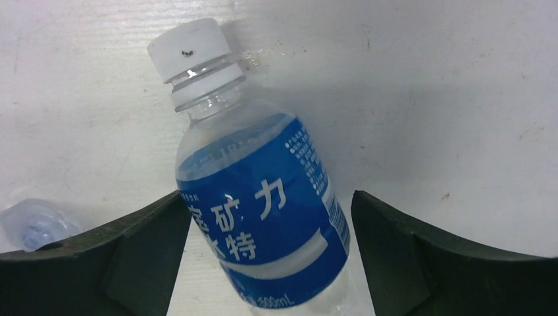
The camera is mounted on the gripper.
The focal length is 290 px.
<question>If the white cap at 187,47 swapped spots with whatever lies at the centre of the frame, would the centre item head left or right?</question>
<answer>left</answer>
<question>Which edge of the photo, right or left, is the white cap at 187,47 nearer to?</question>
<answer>left</answer>
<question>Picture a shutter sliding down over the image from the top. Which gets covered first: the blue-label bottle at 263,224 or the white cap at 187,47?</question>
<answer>the white cap</answer>
